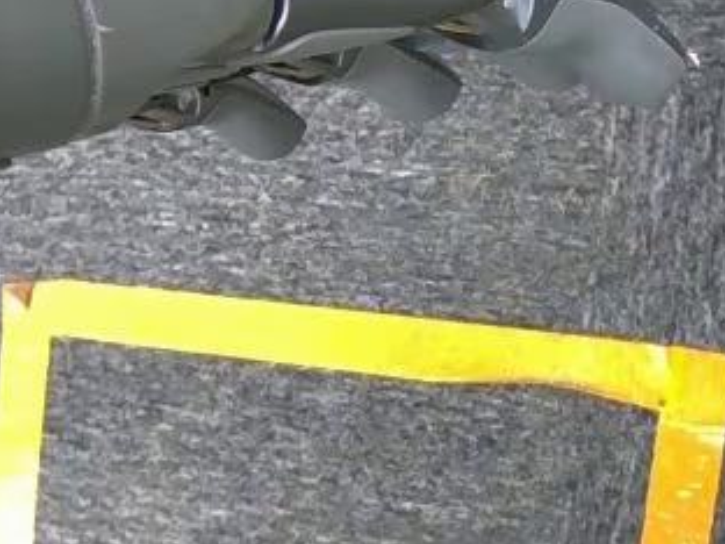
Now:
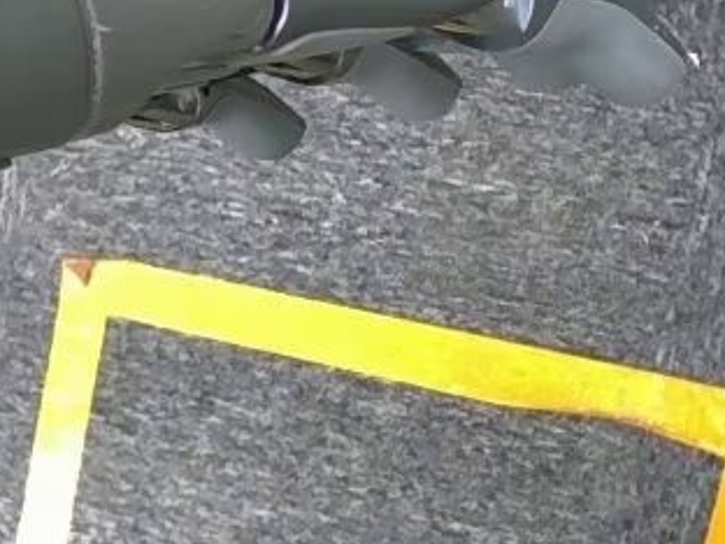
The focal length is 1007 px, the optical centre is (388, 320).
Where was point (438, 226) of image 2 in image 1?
[362, 215]
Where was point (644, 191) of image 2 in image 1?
[556, 161]
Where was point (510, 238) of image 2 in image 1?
[432, 219]
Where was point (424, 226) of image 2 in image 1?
[349, 217]
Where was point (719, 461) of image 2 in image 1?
[652, 414]
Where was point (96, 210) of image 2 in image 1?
[31, 233]
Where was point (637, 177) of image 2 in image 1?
[548, 149]
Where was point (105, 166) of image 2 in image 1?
[36, 189]
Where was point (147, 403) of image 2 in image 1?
[97, 417]
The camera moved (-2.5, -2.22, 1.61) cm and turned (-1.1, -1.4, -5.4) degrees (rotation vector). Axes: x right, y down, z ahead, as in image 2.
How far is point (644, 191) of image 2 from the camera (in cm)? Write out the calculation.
Match in image 1: (556, 161)
Lens distortion: small
With the camera's turn undone = (556, 161) rotated by (1.1, 1.4, 5.4) degrees = (597, 158)
Parallax in x = 597 − 644 = -47 px
Pixels from centre = 597 − 388 = 209 px
Depth = (focal length × move right − pixels from centre × move ahead) / parallax = (1007 × (-2.5) − 209 × 1.61) / (-47) = (-2517.5 − 336.49) / (-47) = -2853.99 / (-47) = 60.7 cm
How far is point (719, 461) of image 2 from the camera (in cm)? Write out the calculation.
Match in image 1: (652, 414)
Lens distortion: small
With the camera's turn undone = (652, 414) rotated by (1.1, 1.4, 5.4) degrees = (669, 421)
Parallax in x = 669 − 719 = -50 px
Pixels from centre = 669 − 388 = 281 px
Depth = (focal length × move right − pixels from centre × move ahead) / parallax = (1007 × (-2.5) − 281 × 1.61) / (-50) = (-2517.5 − 452.41) / (-50) = -2969.91 / (-50) = 59.4 cm
